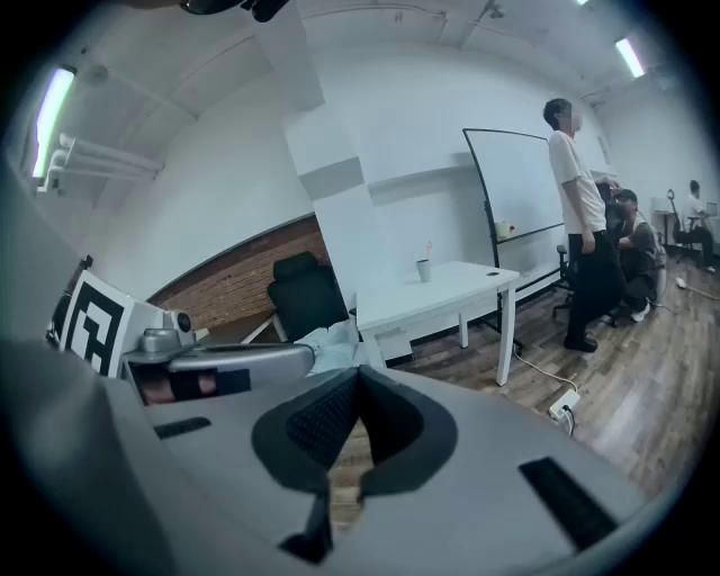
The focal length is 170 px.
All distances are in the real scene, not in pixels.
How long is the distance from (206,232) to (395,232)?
1.687 m

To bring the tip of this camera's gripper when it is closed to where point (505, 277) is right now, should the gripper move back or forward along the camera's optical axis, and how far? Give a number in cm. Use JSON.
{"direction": "forward", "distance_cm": 52.5}

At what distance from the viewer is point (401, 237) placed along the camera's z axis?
133.3 cm

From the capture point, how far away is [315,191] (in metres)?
1.062

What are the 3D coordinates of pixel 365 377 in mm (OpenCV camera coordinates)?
(3, 57, 98)

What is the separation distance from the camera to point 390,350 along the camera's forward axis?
1308mm

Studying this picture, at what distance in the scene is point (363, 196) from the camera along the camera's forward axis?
110.4cm

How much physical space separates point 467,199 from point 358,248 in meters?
1.068

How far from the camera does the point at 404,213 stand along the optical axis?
4.242 feet

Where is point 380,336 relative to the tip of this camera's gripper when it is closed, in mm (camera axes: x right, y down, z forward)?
(169, 351, 1179)

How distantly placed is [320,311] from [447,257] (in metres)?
1.141

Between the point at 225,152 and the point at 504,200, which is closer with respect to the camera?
the point at 504,200

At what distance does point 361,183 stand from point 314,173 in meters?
0.330

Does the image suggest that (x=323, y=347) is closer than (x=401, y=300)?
No

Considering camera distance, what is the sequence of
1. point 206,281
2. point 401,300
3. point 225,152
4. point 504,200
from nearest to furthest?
point 401,300
point 504,200
point 225,152
point 206,281

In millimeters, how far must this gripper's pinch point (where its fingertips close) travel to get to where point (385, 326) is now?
579

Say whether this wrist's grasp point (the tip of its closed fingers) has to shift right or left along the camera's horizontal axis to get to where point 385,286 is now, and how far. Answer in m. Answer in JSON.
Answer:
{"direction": "right", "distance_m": 0.171}

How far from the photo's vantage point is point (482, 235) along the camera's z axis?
130.8 centimetres

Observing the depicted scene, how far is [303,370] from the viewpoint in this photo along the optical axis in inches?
4.94

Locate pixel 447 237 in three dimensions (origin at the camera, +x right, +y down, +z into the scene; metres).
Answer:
(0.740, -0.402, 1.325)

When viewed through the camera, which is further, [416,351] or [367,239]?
[416,351]

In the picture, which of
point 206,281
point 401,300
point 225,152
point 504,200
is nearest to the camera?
point 401,300

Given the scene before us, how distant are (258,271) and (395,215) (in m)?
1.299

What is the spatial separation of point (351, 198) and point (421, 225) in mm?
608

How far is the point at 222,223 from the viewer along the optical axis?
1189 mm

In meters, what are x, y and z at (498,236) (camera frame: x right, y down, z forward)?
(0.993, -0.346, 0.994)

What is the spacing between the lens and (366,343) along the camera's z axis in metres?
0.699
